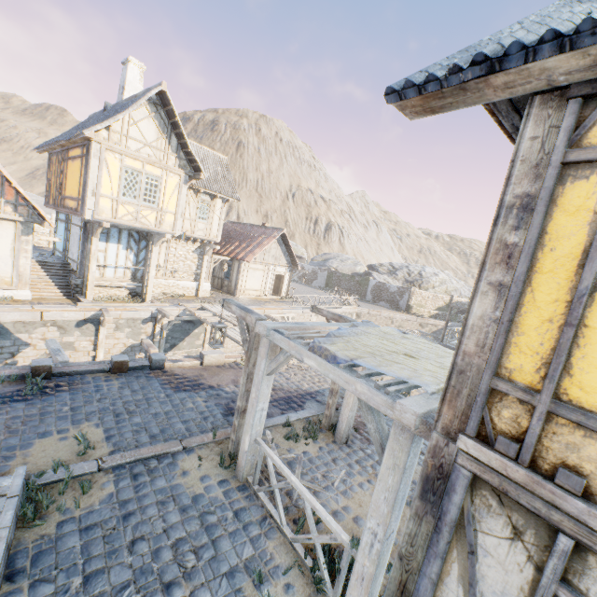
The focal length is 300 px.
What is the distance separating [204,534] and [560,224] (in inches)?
224

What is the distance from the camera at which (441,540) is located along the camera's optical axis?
8.61 ft

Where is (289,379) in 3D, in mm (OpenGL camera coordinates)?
(-310, -2826, -10453)

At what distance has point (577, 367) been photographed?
6.82 ft

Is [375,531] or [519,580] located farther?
[375,531]

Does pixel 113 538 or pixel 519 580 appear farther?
pixel 113 538

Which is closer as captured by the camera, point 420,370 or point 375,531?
point 375,531

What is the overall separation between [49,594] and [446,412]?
481cm

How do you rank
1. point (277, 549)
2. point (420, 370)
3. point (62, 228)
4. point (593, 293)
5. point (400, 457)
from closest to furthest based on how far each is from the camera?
point (593, 293) < point (400, 457) < point (420, 370) < point (277, 549) < point (62, 228)

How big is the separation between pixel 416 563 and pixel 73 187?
1715 centimetres

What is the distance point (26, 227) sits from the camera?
12445mm

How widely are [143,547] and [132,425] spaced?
112 inches

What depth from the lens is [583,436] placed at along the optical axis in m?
2.04

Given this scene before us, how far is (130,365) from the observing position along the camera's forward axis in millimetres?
8734

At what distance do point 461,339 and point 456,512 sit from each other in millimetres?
1472

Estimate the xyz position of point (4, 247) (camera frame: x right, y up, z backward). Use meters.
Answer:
(-11.94, 2.06, -12.11)

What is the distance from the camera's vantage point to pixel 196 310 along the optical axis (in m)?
17.1

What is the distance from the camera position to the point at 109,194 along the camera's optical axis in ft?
41.6

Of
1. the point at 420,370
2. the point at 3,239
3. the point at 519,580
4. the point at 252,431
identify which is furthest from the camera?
the point at 3,239

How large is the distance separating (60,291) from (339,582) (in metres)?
16.4

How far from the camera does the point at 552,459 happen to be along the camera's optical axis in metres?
2.15

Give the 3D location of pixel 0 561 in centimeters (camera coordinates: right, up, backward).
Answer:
(-295, -260, -295)

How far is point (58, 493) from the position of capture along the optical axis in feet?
15.0
